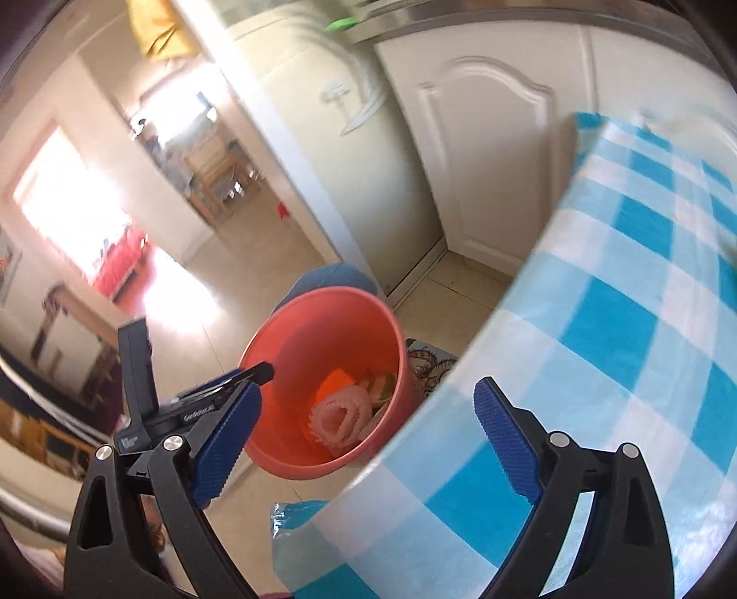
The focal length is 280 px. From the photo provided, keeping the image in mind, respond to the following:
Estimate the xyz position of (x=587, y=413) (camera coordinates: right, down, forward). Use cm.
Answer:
(11.0, 5.5, 10.5)

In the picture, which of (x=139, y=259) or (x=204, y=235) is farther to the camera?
(x=139, y=259)

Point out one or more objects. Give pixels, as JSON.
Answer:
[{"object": "blue-and-white checked plastic tablecloth", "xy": [622, 323]}]

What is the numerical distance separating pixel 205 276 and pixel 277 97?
1632 millimetres

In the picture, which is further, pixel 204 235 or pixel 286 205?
pixel 204 235

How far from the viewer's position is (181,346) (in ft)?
4.502

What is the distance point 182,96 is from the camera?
58.49 inches

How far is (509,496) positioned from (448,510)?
30mm

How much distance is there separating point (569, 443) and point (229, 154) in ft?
8.475

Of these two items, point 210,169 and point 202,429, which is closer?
point 202,429

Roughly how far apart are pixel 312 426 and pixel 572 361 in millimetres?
377

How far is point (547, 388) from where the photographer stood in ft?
0.400

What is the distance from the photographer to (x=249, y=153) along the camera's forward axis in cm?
58.8

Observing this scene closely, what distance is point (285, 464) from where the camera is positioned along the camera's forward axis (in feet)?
0.759

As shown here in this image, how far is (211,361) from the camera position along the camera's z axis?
1181mm

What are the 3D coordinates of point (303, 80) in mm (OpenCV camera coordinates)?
(-138, -460, 434)

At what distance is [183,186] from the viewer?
1.849 m

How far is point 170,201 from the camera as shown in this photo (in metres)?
1.741
